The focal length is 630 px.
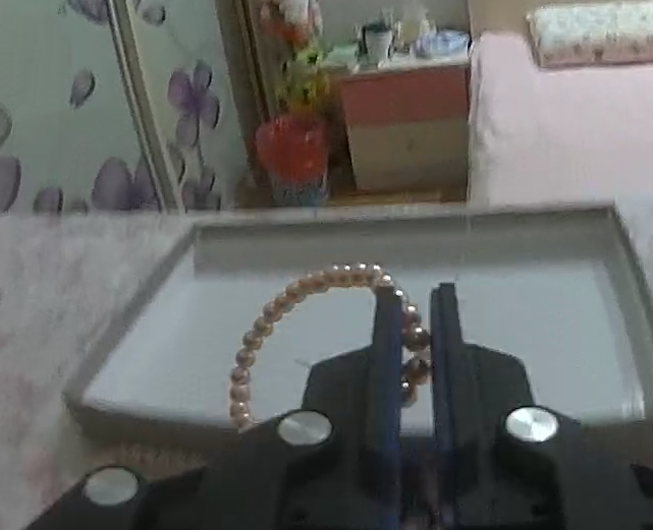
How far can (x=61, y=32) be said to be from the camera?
137.9cm

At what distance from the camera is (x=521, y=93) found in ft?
5.274

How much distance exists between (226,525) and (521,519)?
3.5cm

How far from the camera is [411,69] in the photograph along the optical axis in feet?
6.576

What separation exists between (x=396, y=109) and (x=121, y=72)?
3.100ft

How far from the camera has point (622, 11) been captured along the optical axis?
1.789 m

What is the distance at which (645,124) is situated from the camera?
1300 millimetres

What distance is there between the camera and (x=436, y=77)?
199.4cm

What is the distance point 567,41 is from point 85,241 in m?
1.597

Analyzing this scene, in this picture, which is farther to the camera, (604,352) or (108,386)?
(108,386)

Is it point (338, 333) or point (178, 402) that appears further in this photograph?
point (338, 333)

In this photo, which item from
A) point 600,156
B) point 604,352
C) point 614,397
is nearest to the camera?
point 614,397

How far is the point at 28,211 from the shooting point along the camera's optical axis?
1.304 metres

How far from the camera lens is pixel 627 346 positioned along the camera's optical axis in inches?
13.18

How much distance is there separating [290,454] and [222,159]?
221.3cm

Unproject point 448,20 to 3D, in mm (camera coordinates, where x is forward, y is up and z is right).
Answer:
(2194, 915, 451)

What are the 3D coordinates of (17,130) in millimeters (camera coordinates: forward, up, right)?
(1259, 268, -699)

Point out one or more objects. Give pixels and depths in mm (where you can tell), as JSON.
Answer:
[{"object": "pink pearl bracelet", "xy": [247, 354]}, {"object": "grey tray", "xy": [648, 325], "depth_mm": 318}]
